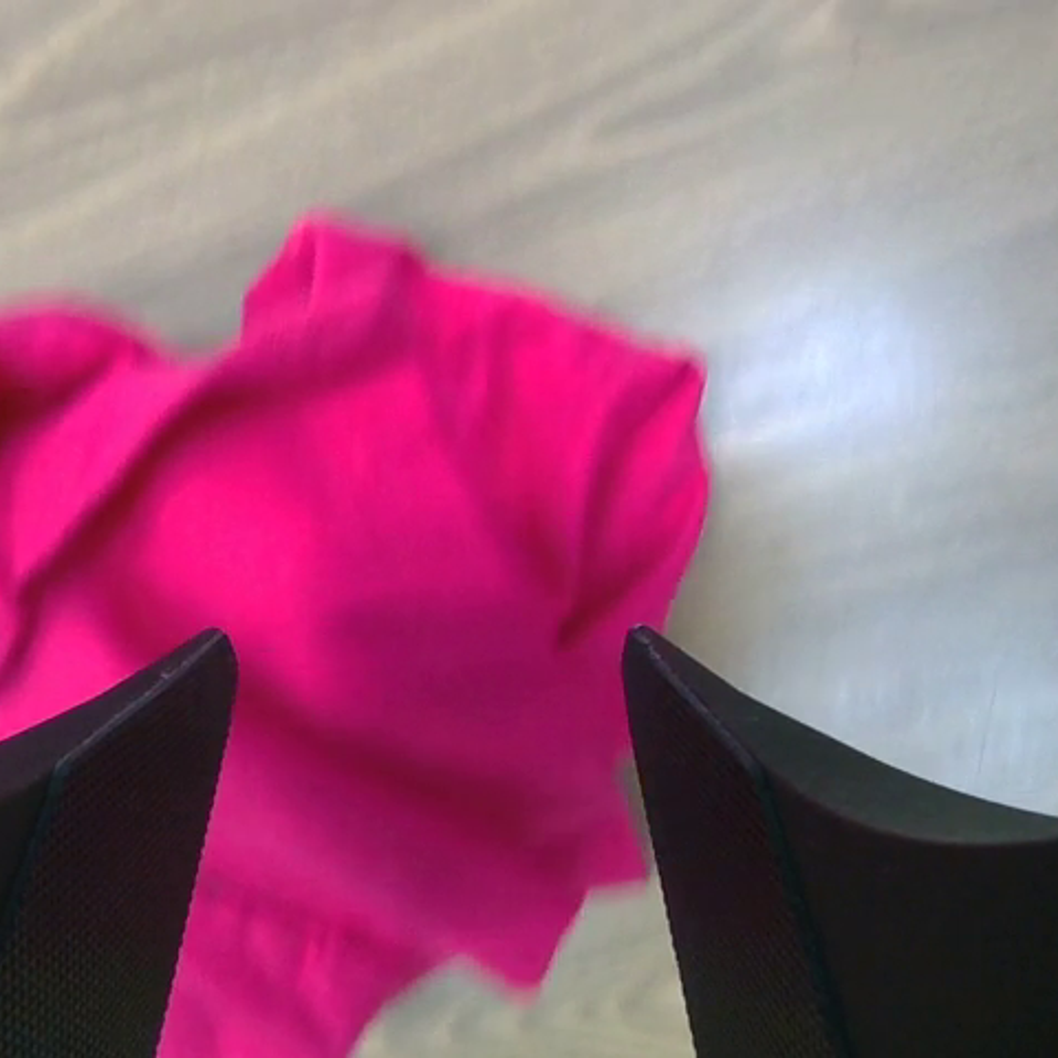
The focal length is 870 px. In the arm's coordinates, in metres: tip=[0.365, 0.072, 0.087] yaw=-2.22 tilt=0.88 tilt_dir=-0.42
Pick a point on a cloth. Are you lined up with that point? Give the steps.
Cloth: pixel (430, 486)
Where the gripper would land, going straight down: (484, 618)
Offset right in the image ≈ -0.011 m
Offset up in the image ≈ 0.029 m
Image right, in the arm's axes = (cos(yaw), sin(yaw)) = (cos(-2.22), sin(-2.22)) = (-0.605, -0.797)
Image up, in the arm's axes = (-sin(yaw), cos(yaw)) = (0.797, -0.605)
Move = offset right * image right + offset up * image up = -0.011 * (-0.605, -0.797) + 0.029 * (0.797, -0.605) = (0.030, -0.009) m
Target = tip + move = (0.365, 0.072) + (0.030, -0.009) = (0.395, 0.063) m
Distance to move = sqrt(0.030^2 + (-0.009)^2) = 0.031 m
Lined up (within 0.02 m)? 0.031 >= 0.02, so no
